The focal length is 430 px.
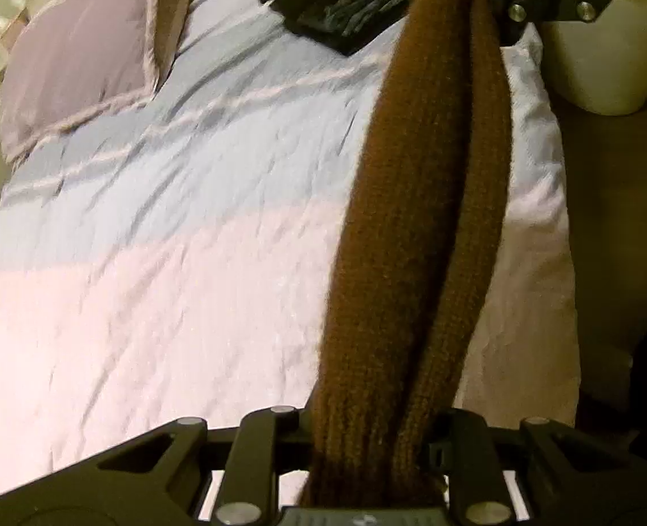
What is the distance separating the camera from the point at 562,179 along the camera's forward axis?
465mm

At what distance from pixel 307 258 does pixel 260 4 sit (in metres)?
0.697

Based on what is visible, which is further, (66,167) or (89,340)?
(66,167)

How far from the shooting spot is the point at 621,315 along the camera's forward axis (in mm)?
841

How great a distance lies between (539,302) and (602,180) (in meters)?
0.828

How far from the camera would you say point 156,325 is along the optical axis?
625mm

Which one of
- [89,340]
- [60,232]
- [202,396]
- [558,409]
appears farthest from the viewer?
[60,232]

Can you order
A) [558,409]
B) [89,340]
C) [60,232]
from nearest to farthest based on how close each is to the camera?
1. [558,409]
2. [89,340]
3. [60,232]

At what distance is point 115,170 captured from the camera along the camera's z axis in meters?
0.850

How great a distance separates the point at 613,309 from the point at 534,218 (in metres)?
0.625

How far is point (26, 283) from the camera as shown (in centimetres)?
87.1

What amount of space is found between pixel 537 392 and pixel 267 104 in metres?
0.618

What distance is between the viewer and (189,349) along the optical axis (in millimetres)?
580

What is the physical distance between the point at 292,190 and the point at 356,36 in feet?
1.029

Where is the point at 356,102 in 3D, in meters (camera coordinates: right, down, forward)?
(0.048, -0.250, 0.634)

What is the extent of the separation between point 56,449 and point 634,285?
131.8 cm

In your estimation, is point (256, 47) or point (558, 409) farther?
point (256, 47)

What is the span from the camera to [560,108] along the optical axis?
1104mm

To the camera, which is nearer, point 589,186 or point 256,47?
point 256,47

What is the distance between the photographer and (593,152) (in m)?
1.019

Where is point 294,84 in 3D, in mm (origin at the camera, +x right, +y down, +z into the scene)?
(-56, -316, 714)

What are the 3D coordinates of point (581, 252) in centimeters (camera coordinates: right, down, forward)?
(64.8, -3.4, 94.3)

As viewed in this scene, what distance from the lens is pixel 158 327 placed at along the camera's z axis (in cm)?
62.1
